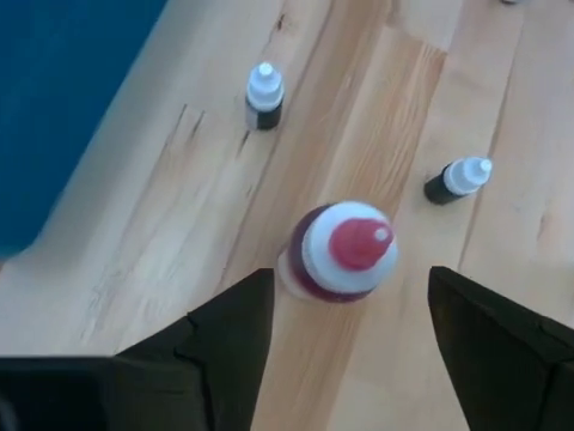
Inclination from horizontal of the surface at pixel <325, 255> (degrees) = 44
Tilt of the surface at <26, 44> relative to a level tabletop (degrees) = 1
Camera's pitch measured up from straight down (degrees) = 12
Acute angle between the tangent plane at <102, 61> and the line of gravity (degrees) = 8
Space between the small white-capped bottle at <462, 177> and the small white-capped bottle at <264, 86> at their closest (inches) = 4
